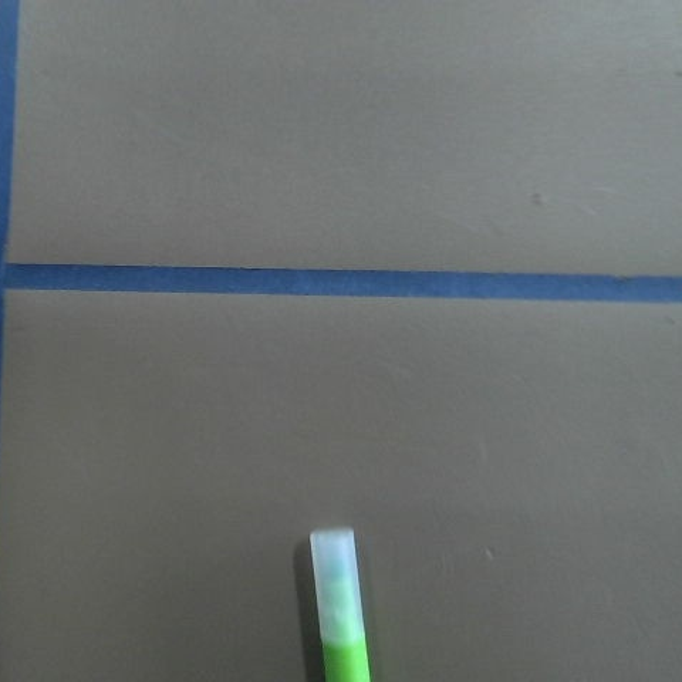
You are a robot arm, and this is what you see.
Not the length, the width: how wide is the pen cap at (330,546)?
Looks like 0.6 inches.
